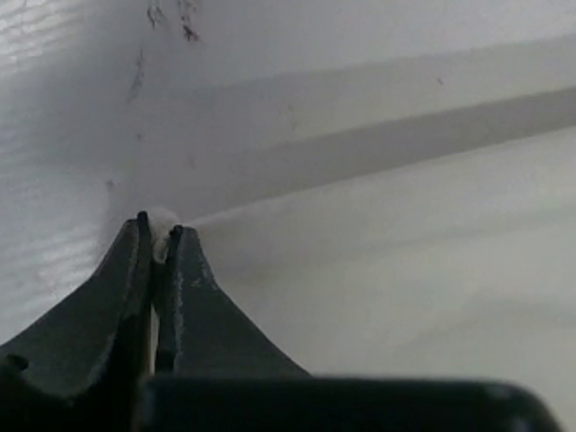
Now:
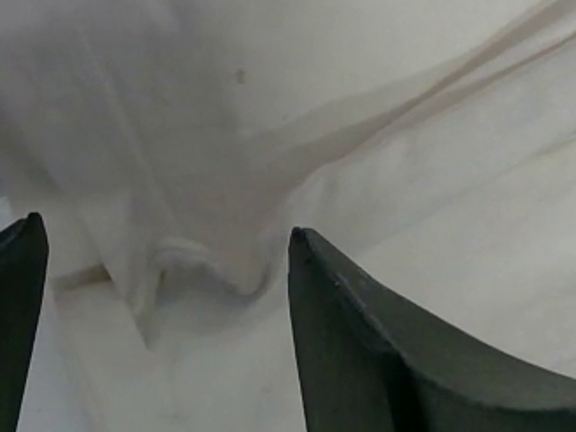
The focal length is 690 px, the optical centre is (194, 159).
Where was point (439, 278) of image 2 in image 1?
out of view
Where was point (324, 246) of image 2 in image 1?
on the gripper
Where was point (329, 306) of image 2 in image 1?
on the gripper
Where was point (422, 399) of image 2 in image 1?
on the gripper
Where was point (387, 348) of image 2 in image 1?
on the gripper
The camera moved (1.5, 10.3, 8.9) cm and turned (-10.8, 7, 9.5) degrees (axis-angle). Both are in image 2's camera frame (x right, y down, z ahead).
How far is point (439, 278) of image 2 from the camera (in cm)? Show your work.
Match in image 1: out of view, so can't triangulate
Depth ~ 21.8 cm
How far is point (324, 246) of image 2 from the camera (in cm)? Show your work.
Match in image 1: it moves with the camera, so can't triangulate
Depth ~ 13.0 cm
